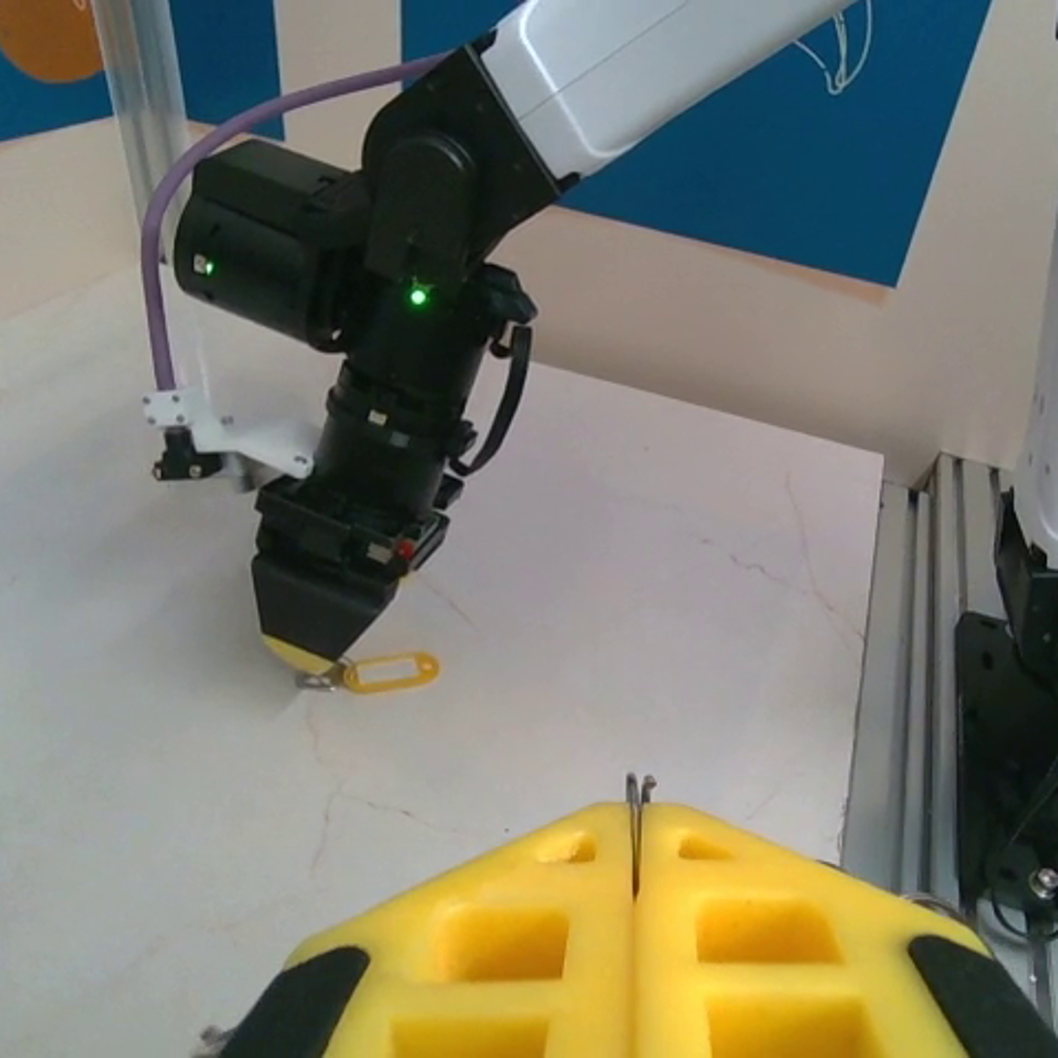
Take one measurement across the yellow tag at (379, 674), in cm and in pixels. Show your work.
Actual size ≈ 5.0 cm
Edge pixels: (341, 680), (440, 666)
Size in pixels = √((440 − 341)² + (680 − 666)²) = 100 px
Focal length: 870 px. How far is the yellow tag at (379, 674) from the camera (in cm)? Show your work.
Depth = focal length × actual size ÷ size in pixels = 870 × 5.0 ÷ 100 = 43.5 cm
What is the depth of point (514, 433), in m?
0.66
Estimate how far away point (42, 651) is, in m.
0.43
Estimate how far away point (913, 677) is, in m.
0.51
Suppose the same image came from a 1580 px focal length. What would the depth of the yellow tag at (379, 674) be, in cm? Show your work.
Depth = focal length × actual size ÷ size in pixels = 1580 × 5.0 ÷ 100 = 79.0 cm
